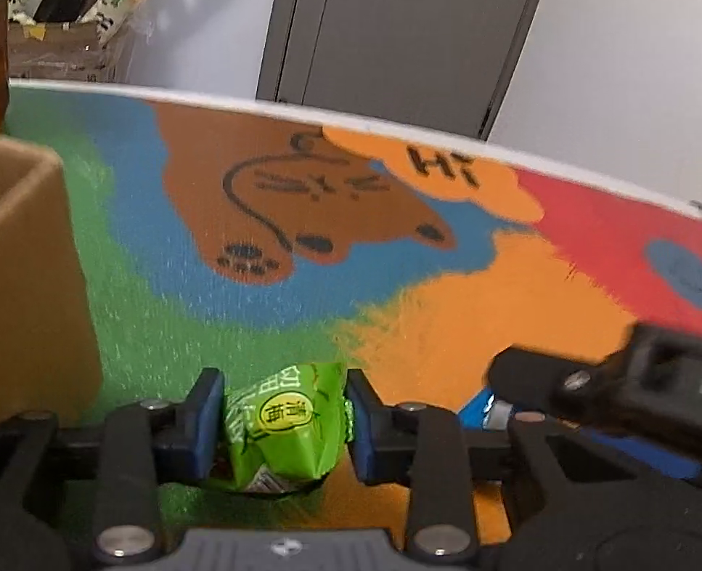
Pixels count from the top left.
distance the surface at (549,80) and the surface at (112,80)
I need it in m. Leave out the unit.
1.36
What's the range from the camera to the surface at (219,45) in m? Leave out the unit.
1.62
Tell which is farther away: the surface at (71,62) or the surface at (55,345).
surface at (71,62)
Please report the distance between the lens and the surface at (417,373). I need it in m. Leave out the unit.
0.23
Does the surface at (300,499) lie farther from the camera than the surface at (112,80)?
No.
